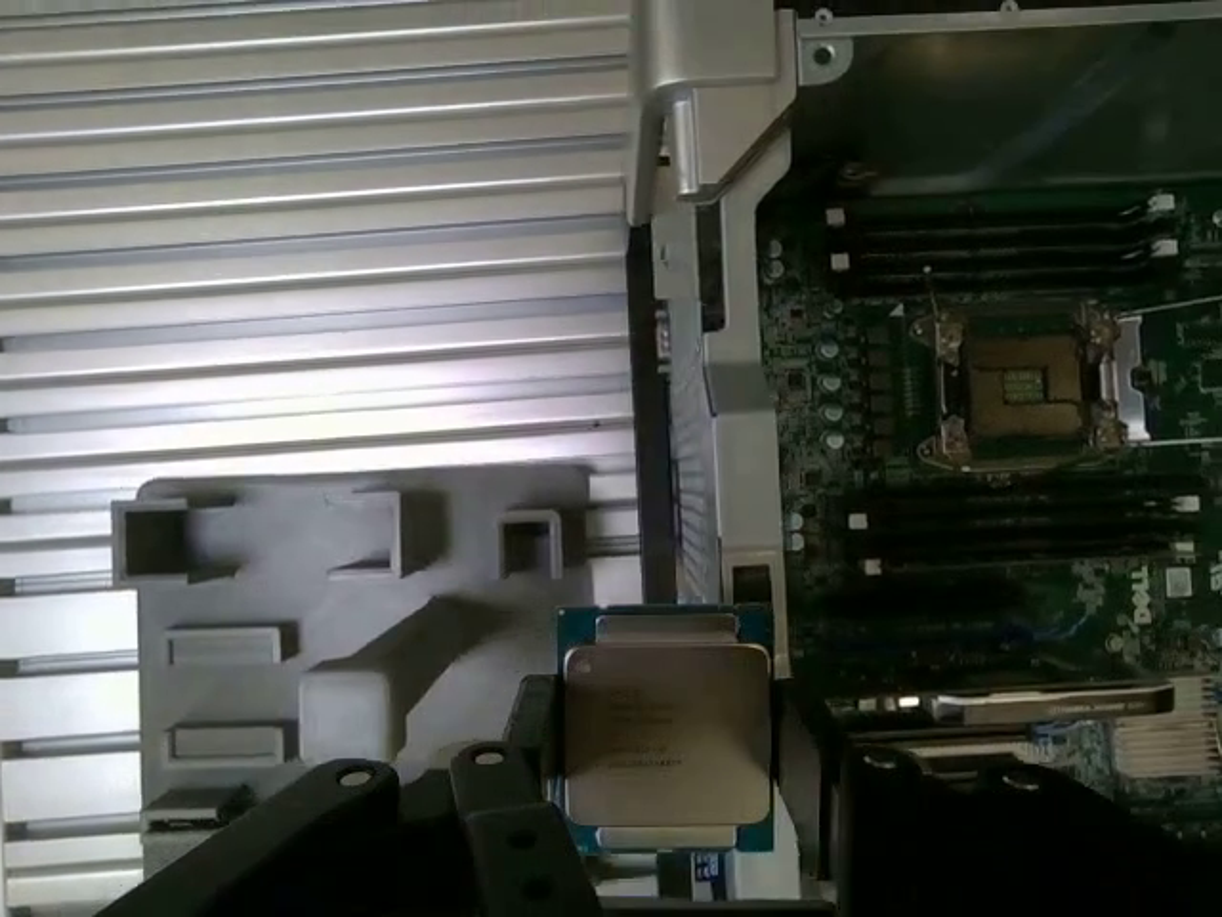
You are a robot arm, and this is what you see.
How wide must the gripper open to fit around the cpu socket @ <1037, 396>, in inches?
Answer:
~3.5 in
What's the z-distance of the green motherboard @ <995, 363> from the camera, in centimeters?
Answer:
~34.6 cm
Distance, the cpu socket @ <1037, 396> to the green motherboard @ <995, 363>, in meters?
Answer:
~0.025 m
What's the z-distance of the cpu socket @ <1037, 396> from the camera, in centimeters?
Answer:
~34.6 cm
